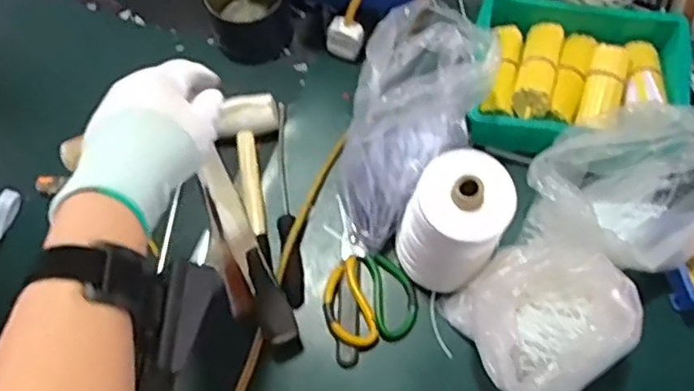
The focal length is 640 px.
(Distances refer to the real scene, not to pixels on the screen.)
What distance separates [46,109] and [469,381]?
635 millimetres

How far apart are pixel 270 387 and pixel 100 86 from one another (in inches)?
18.08

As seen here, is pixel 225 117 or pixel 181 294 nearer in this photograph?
pixel 181 294

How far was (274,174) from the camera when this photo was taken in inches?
31.48

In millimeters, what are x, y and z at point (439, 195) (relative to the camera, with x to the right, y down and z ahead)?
(88, 2, 611)

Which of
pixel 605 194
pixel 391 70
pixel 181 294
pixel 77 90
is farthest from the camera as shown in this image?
pixel 77 90

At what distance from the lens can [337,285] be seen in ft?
2.383

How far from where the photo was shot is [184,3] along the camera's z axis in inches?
36.35

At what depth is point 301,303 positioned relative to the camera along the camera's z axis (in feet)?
2.443

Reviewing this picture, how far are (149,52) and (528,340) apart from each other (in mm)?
610

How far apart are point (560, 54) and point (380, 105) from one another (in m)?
0.357

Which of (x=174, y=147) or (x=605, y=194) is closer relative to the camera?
(x=174, y=147)

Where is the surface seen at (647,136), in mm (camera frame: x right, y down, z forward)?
(333, -63, 713)

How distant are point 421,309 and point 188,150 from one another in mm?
392

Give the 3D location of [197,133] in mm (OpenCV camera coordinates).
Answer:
(-98, -39, 438)

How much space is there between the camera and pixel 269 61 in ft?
2.923

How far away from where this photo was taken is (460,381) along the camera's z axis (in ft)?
2.288

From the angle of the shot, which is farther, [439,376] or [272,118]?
[272,118]

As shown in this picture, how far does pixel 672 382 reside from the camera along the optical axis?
2.380ft

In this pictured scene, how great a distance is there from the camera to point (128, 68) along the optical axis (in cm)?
88.1

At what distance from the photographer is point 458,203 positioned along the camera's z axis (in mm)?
602

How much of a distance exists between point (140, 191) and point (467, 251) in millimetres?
340

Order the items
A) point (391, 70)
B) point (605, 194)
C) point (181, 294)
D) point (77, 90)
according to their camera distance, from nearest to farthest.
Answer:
1. point (181, 294)
2. point (391, 70)
3. point (605, 194)
4. point (77, 90)
